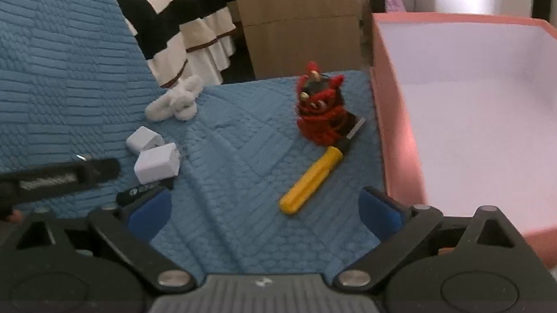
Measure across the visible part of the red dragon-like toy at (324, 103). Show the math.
Actual span ~ 5.5 cm
Edges: (297, 103), (344, 103)
Span in the image = 344 - 297 = 47 px
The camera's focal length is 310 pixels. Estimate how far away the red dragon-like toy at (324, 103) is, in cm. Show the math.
Distance = focal length * actual span / span in the image = 310 * 5.5 / 47 = 36.3 cm
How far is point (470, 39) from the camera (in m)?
0.365
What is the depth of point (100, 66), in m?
0.406
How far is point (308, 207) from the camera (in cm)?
31.0
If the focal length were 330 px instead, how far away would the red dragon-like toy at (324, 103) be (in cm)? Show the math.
Distance = focal length * actual span / span in the image = 330 * 5.5 / 47 = 38.6 cm
